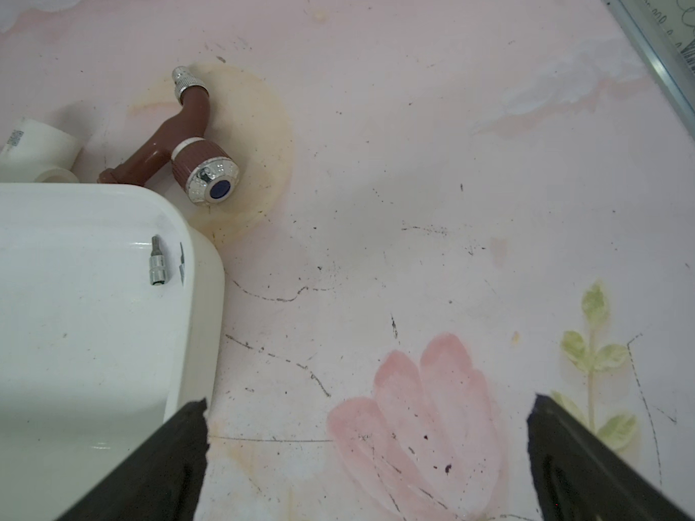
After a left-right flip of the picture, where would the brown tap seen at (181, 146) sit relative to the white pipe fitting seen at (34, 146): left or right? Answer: left
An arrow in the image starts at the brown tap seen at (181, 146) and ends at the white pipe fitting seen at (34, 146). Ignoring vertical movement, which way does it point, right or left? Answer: left
